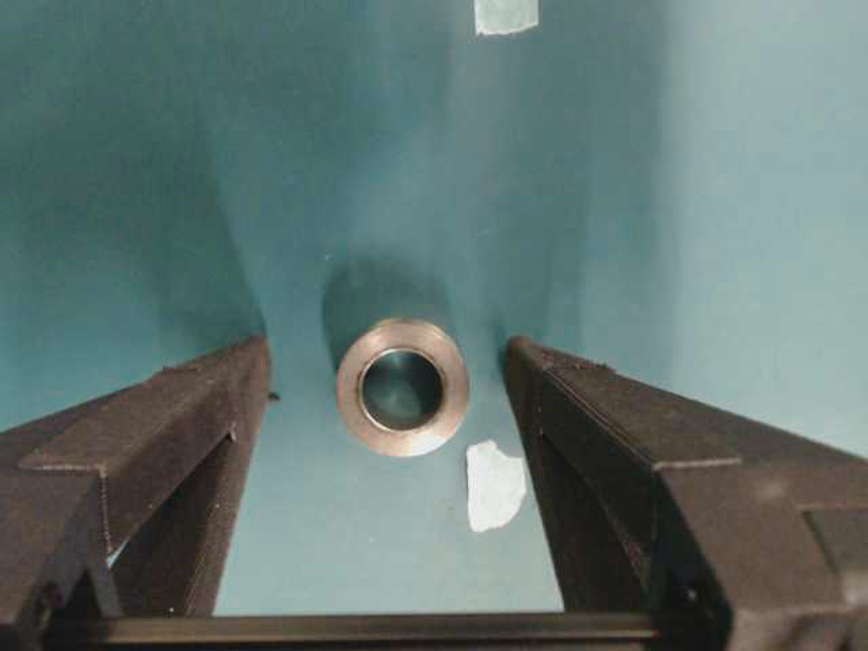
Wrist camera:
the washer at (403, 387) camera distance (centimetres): 16.0
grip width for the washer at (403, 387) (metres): 0.023
